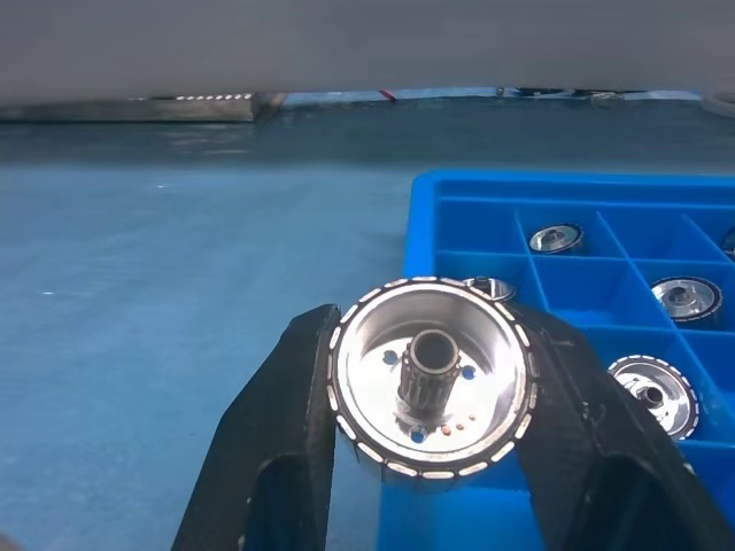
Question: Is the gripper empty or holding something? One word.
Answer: Holding

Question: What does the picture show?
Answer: A dark two-fingered gripper holds a round, shiny metal part with a central tube, next to a blue divided tray containing similar parts on a blue surface.

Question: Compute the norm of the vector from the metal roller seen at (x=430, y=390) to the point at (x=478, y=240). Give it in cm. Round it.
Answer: 22

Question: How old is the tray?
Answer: Can't tell from the photo.

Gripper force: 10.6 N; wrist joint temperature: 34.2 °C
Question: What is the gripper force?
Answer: The gripper force is 10.6 N.

